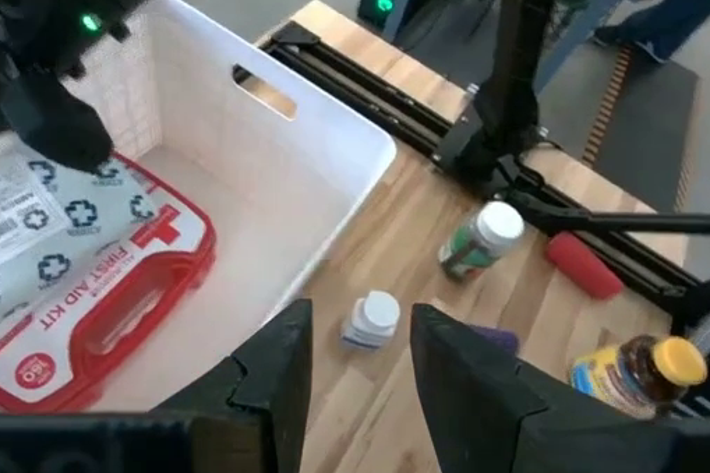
If the red first-aid case at pixel 41,373 swapped spots with whatever lies at the centre of the frame, would the red first-aid case at pixel 41,373 head right or left?
Right.

After a horizontal flip (left swapped with right), which half of the image would the part of the red first-aid case at pixel 41,373 be in, left or right?
Right.

